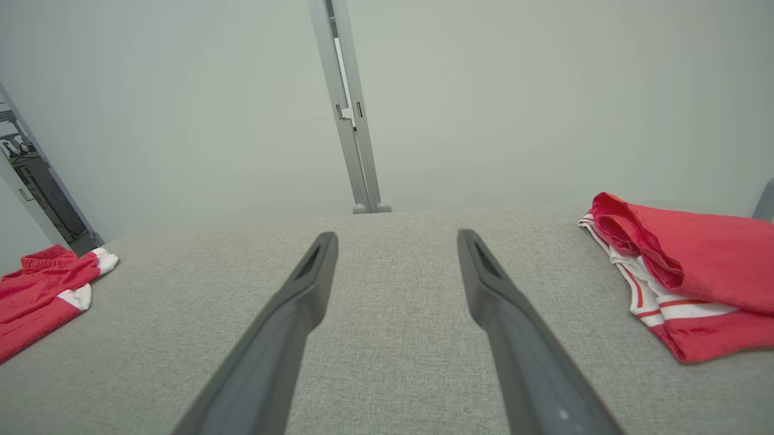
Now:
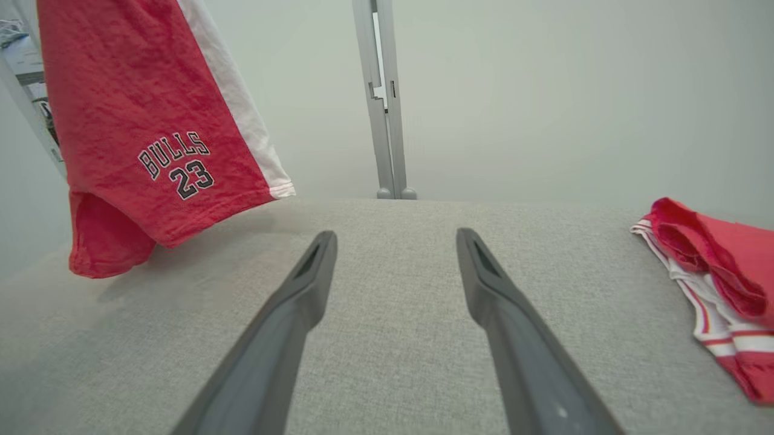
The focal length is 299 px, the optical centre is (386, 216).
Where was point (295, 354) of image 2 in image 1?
on the gripper
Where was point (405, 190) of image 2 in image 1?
[380, 204]
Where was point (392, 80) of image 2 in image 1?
[357, 101]
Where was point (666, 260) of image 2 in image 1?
[607, 247]
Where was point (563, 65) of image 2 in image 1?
[513, 79]
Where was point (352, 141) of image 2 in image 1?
[324, 160]
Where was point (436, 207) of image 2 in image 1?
[404, 217]
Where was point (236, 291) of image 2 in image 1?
[215, 311]
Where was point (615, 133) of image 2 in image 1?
[566, 137]
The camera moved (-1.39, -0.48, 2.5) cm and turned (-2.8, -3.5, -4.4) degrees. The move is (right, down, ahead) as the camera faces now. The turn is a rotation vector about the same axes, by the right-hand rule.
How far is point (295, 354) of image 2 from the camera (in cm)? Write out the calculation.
In image 1: it moves with the camera, so can't triangulate
Depth by eye ≈ 7.0 cm
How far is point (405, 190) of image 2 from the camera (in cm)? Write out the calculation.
In image 1: (380, 204)
Lens distortion: small
Without the rotation = (380, 204) rotated by (2.8, 3.5, 4.4) degrees = (400, 190)
Disparity in x = 400 − 405 = -5 px, too small to triangulate
Depth by eye ≈ 79.0 cm
